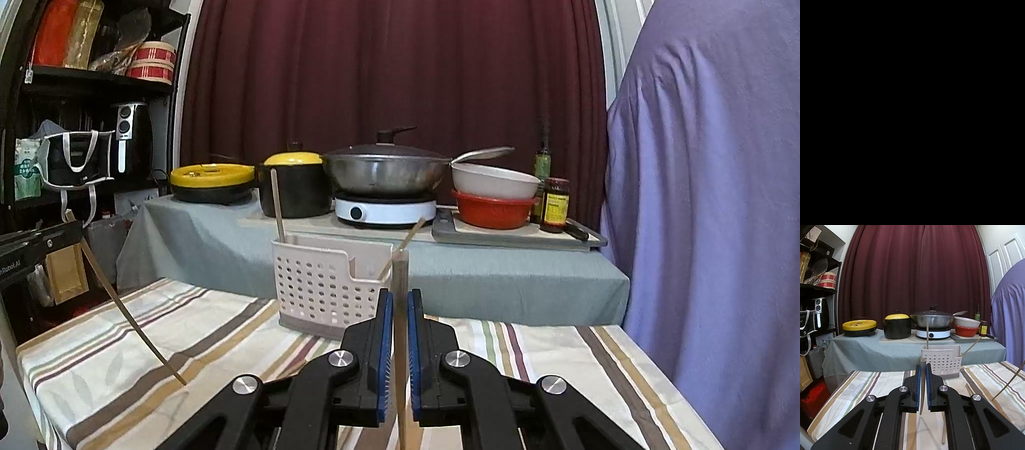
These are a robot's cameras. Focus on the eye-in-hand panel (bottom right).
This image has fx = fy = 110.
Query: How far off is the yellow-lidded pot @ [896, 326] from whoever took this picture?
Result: 28.3 in
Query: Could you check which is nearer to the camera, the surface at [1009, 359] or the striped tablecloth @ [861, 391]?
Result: The striped tablecloth @ [861, 391]
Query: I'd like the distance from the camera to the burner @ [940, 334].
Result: 26.1 in
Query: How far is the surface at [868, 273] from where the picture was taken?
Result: 38.6 in
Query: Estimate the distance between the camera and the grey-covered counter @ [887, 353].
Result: 24.3 in
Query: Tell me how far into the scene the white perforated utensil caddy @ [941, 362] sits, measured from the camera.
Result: 17.1 in
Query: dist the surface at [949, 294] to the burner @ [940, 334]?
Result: 24.3 in
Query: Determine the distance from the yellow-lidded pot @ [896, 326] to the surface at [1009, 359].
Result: 36.3 in
